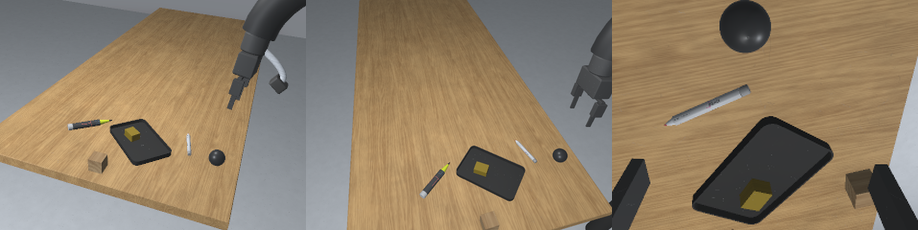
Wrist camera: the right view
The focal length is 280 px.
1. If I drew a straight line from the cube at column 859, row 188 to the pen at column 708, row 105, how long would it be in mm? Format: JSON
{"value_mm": 245}
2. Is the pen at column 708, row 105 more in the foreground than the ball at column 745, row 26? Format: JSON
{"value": false}
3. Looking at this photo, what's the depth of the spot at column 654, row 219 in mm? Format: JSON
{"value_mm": 408}
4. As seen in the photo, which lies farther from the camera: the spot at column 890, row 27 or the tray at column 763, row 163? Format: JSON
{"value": "tray at column 763, row 163"}
